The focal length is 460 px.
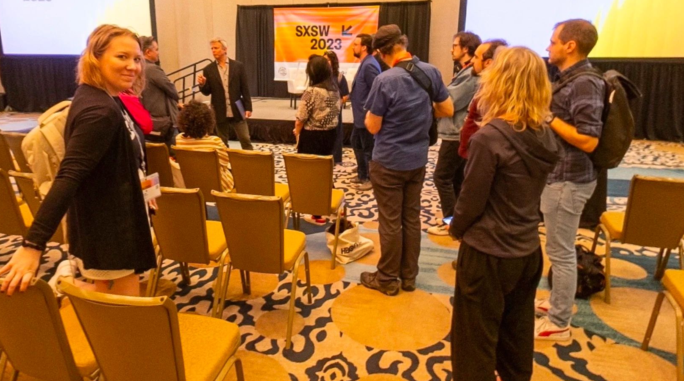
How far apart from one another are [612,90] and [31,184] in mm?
3679

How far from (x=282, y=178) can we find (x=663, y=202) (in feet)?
13.3

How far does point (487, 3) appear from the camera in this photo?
28.0 feet

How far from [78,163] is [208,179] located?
2207 mm

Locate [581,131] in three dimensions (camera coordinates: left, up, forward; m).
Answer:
(-1.21, 0.30, 2.32)

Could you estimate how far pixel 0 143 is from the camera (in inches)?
170

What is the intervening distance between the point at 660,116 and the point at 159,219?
8989 millimetres

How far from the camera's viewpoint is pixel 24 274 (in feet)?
4.88

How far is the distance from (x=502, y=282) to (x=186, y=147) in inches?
110

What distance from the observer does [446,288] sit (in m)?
3.32

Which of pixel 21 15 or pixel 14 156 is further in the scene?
pixel 21 15

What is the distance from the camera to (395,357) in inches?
101

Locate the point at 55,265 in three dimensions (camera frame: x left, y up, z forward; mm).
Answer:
(2259, -589, 3597)

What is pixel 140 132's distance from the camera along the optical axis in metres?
2.68

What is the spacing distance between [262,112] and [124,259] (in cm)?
736

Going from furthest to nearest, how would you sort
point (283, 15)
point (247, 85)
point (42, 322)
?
1. point (283, 15)
2. point (247, 85)
3. point (42, 322)

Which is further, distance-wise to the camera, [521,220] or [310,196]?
[310,196]

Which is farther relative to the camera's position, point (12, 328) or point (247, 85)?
point (247, 85)

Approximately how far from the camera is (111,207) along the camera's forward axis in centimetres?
178

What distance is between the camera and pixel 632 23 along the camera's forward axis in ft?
25.8

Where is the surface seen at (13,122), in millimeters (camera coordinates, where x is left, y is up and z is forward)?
(7271, 1514, 10092)

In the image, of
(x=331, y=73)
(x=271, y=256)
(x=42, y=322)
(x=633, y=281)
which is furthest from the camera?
(x=331, y=73)

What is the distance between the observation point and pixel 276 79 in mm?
11219
